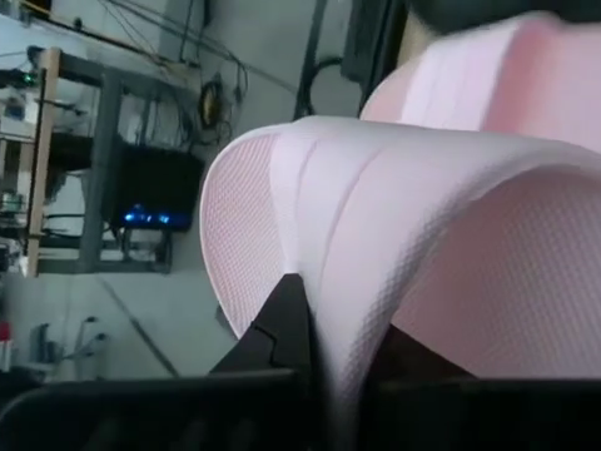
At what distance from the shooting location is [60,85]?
7.703 ft

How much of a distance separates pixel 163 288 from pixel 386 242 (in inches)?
109.98

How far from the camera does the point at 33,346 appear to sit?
3.400 metres

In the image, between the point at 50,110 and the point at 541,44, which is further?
the point at 50,110

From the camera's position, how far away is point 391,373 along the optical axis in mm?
61

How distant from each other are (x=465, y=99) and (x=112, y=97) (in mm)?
2374

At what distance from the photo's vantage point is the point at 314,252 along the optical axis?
9.8cm

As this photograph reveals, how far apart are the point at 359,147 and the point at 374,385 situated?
61mm

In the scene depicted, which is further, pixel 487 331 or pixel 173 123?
pixel 173 123

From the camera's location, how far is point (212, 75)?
2.375m

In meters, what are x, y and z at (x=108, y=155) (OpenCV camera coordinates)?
(-1.054, -0.381, 2.167)

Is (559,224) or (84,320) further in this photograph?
(84,320)

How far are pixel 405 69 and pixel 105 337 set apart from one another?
3745 mm

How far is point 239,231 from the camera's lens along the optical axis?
15.4 cm

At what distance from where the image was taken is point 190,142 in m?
2.517

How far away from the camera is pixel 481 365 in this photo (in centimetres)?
12.1

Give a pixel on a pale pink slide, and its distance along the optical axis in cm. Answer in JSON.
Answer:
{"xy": [443, 214], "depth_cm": 6.8}

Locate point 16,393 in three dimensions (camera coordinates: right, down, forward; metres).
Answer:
(-2.222, 1.319, 3.028)
